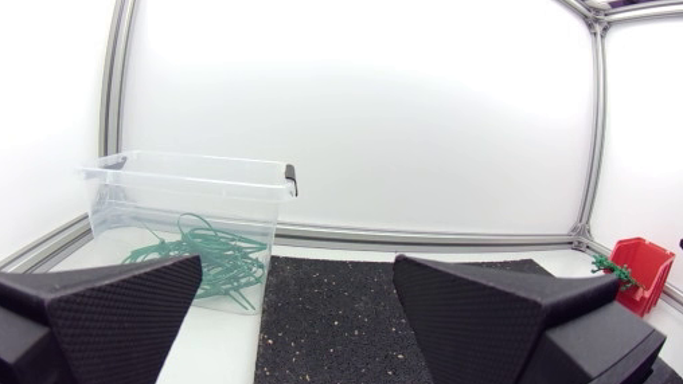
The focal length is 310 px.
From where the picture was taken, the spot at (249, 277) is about 34.2 centimeters away.
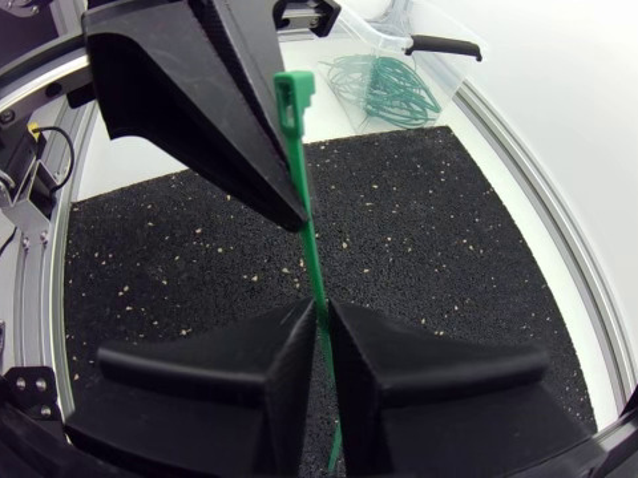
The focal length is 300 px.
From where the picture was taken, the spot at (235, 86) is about 6.8 centimeters away.
